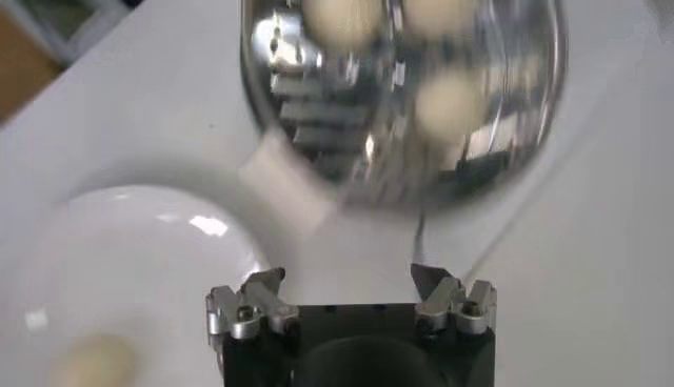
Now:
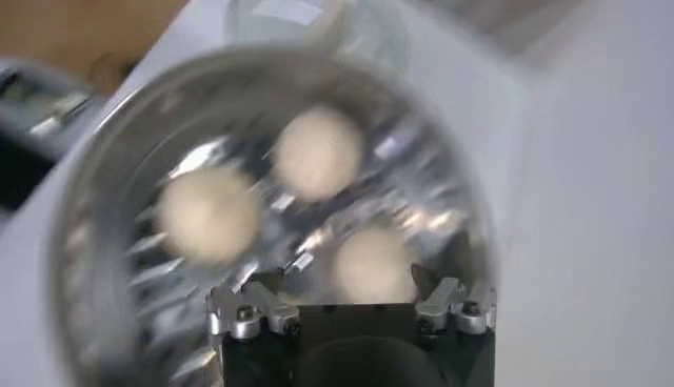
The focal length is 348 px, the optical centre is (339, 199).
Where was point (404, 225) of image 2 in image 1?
[483, 88]
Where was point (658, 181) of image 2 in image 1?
out of view
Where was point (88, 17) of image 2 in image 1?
out of view
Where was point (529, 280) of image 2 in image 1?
[554, 211]
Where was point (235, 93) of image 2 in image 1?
out of view
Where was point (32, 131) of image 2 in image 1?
out of view
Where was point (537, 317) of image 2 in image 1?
[546, 242]
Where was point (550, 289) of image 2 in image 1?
[568, 226]
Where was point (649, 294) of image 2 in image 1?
[653, 270]
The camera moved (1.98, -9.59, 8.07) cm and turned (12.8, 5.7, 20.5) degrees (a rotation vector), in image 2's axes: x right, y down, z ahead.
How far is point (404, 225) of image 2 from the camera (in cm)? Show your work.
In image 1: (483, 88)
Lens distortion: small
Without the rotation = (483, 88) rotated by (-12.8, -5.7, -20.5) degrees = (407, 136)
Parallax in y = 136 − 225 = -89 px
Pixels from centre = 136 − 199 = -63 px
Depth = (focal length × move down − pixels from centre × move ahead) / parallax = (348 × (-9.59) − (-63) × 8.07) / (-89) = (-3337.32 − (-508.41)) / (-89) = -2828.91 / (-89) = 31.8 cm
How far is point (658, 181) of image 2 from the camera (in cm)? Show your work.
In image 1: out of view, so can't triangulate
Depth by eye ≈ 68.5 cm
